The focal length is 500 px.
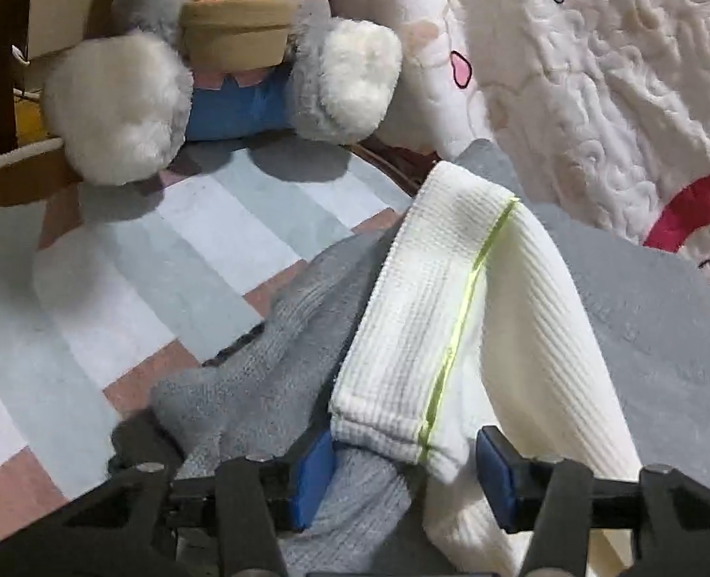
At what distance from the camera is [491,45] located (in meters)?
0.445

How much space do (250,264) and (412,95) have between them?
234 millimetres

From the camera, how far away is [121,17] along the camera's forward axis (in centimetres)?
33.2

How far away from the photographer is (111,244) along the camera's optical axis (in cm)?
36.6

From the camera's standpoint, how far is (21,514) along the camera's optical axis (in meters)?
0.225

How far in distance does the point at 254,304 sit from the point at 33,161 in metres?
0.197

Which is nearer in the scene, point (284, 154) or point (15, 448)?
point (15, 448)

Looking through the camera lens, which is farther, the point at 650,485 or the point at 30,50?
the point at 30,50

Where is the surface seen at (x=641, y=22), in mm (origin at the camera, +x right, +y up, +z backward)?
(246, 243, -347)

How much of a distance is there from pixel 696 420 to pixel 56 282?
418 millimetres

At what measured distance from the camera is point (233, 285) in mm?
384

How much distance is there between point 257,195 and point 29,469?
30.6 centimetres

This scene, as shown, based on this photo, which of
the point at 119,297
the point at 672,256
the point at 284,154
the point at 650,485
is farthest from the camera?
the point at 284,154

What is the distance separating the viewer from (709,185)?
0.364 meters

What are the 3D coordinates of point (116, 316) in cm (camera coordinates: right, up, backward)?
(-17.1, -1.8, -33.0)

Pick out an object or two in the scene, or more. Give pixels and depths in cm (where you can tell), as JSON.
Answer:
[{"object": "folded grey garment", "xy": [684, 336], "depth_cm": 24.7}, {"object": "sleeve", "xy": [543, 336]}, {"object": "cream cuff", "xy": [429, 336]}, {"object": "plush rabbit", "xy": [221, 20], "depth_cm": 32.1}, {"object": "striped mat", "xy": [80, 302], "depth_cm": 32.5}, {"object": "quilt", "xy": [697, 74], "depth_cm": 33.3}]

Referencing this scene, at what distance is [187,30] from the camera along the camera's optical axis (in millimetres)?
328

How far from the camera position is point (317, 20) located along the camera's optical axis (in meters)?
0.394
